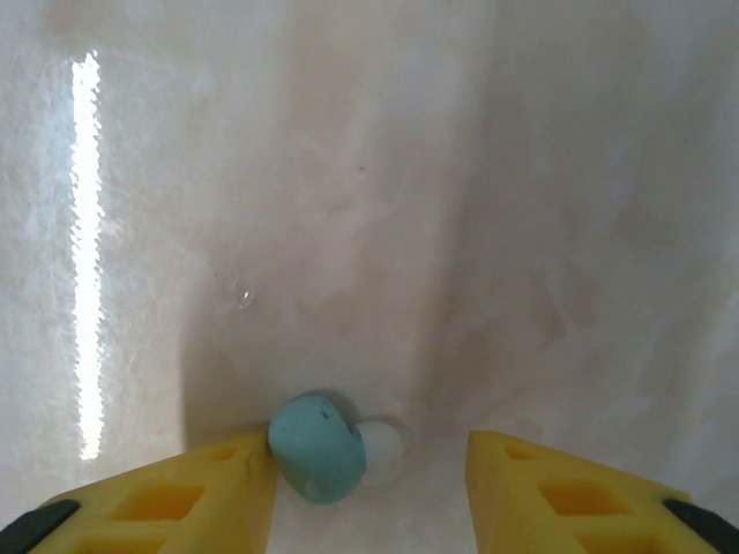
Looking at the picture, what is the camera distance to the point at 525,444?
0.08m

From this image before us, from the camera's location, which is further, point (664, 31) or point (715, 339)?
point (715, 339)

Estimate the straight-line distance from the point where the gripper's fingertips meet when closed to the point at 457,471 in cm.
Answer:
2.3

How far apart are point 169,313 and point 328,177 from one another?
0.128 ft

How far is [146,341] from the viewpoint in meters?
0.09

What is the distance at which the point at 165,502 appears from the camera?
0.233 ft

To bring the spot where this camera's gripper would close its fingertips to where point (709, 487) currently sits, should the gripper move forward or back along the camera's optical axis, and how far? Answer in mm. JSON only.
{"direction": "forward", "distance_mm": 22}

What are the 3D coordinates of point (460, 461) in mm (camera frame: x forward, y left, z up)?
(102, -20, -41)

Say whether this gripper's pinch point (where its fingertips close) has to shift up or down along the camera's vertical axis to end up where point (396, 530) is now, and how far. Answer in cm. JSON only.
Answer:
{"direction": "down", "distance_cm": 2.3}

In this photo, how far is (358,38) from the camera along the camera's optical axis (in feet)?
0.25

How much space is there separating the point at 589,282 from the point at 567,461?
3.8 centimetres

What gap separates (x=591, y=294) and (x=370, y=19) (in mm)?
69

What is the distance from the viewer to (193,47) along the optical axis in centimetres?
7.3

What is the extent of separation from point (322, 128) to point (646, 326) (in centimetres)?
8.1

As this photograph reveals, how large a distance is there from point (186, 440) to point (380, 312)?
4.7 cm

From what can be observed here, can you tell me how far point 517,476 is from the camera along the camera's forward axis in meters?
0.07

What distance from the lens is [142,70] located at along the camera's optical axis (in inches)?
2.88

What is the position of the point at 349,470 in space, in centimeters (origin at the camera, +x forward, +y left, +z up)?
(8.8, 0.4, -3.7)

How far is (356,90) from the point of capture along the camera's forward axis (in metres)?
0.08

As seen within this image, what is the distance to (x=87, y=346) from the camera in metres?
0.08

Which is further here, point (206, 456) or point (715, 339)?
point (715, 339)

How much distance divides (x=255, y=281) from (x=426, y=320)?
0.113 ft

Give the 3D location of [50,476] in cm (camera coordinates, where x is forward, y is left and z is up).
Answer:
(9.0, 6.4, -3.9)

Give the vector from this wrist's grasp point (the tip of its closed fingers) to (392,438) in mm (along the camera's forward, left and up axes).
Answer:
(4, -4, 2)

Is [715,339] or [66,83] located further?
[715,339]
